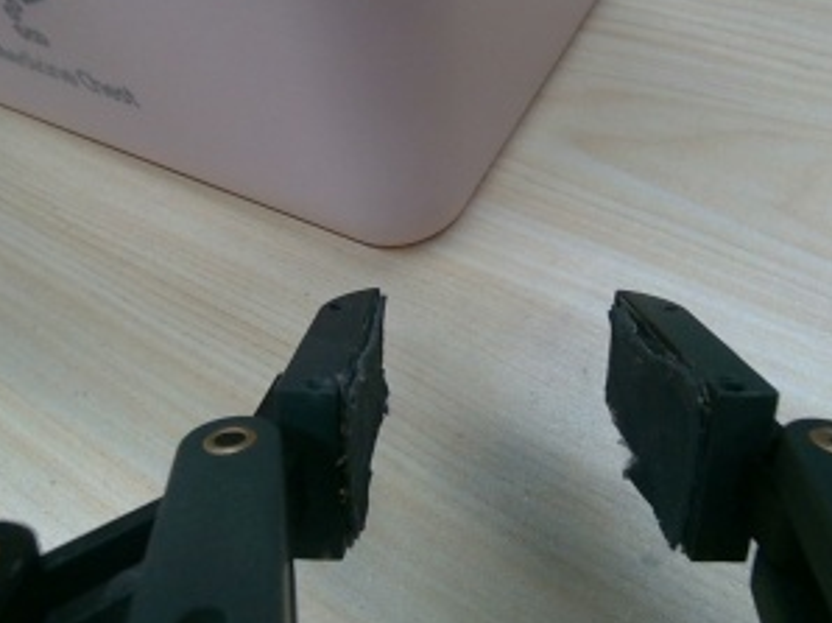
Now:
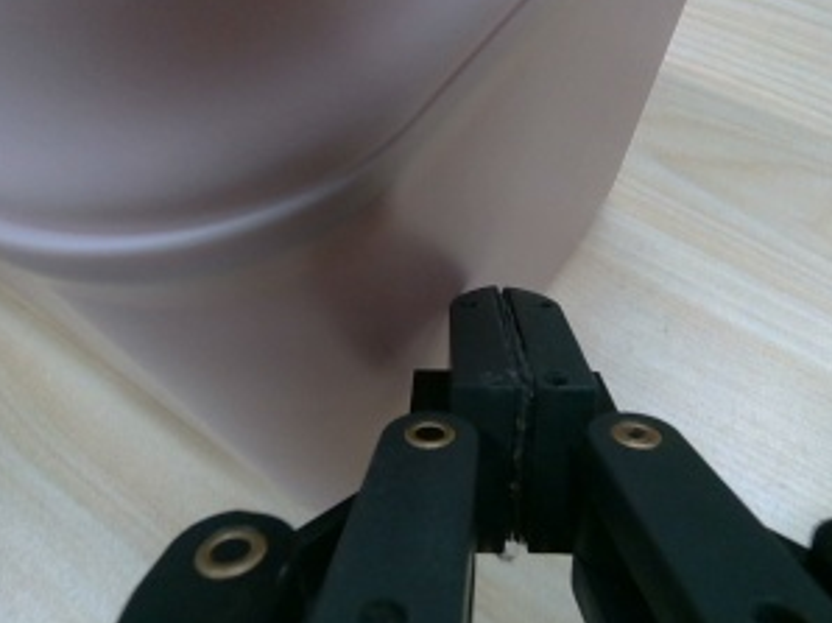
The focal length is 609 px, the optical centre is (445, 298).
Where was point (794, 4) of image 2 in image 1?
out of view
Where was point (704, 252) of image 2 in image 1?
[638, 259]
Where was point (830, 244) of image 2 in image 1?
[807, 229]
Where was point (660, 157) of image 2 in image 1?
[580, 141]
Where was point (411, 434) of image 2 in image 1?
on the gripper
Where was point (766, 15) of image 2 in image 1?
out of view
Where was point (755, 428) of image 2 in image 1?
hidden
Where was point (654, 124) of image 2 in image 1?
[573, 102]
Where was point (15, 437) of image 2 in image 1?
out of view
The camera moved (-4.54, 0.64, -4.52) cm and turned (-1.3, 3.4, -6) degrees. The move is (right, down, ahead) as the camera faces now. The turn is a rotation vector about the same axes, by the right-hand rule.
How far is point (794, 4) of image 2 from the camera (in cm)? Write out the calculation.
Match in image 1: out of view, so can't triangulate
Depth ≈ 27.2 cm
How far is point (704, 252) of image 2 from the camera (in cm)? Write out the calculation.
Match in image 1: (638, 259)
Lens distortion: small
Corrected for the turn = (638, 259) rotated by (1.3, -3.4, 6) degrees = (603, 264)
Parallax in x = 603 - 704 = -101 px
Pixels from centre = 603 - 445 = 158 px
Depth = (focal length * move right - pixels from centre * move ahead) / parallax = (609 * (-4.54) - 158 * (-4.52)) / (-101) = (-2764.86 - (-714.16)) / (-101) = -2050.7 / (-101) = 20.3 cm
